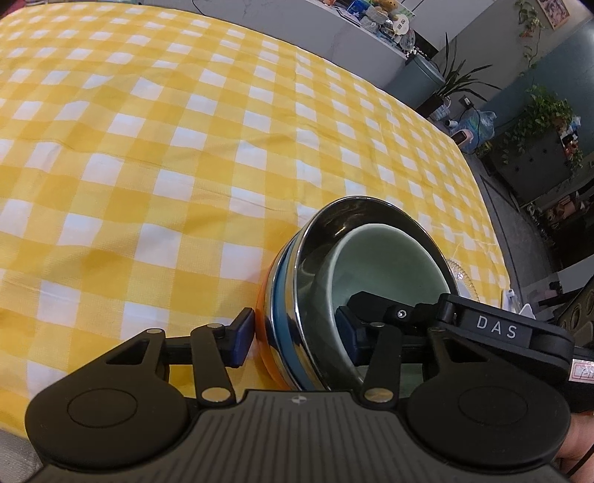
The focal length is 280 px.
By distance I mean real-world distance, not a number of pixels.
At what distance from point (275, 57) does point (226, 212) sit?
30.2 cm

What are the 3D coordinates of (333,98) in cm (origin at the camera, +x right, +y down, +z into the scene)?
(5.4, -22.7, 37.6)

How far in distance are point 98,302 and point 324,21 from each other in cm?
166.7

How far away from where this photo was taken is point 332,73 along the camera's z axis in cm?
42.3

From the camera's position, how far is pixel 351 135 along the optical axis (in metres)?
0.352

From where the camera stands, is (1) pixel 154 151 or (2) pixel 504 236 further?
(2) pixel 504 236

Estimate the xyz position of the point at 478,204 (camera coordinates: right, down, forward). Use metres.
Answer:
(0.410, -0.100, 0.530)

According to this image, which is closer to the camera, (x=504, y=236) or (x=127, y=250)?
(x=127, y=250)

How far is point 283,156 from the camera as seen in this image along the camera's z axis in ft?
0.885

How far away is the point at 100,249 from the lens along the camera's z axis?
0.152m

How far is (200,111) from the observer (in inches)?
9.45

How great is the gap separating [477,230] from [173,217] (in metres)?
0.521

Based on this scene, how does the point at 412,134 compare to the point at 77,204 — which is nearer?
the point at 77,204

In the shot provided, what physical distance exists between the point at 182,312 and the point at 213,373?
109mm

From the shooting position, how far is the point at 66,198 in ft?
0.484

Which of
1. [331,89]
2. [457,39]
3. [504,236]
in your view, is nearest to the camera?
[331,89]

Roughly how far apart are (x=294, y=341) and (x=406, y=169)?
362 millimetres

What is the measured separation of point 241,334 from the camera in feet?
0.367

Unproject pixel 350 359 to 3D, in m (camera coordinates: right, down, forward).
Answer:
(0.021, 0.045, 0.106)

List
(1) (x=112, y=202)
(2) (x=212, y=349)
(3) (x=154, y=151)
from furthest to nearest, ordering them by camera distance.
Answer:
(3) (x=154, y=151) > (1) (x=112, y=202) > (2) (x=212, y=349)

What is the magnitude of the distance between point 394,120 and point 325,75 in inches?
6.09

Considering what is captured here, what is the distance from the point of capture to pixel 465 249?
15.68 inches

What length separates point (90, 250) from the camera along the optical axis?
148 millimetres
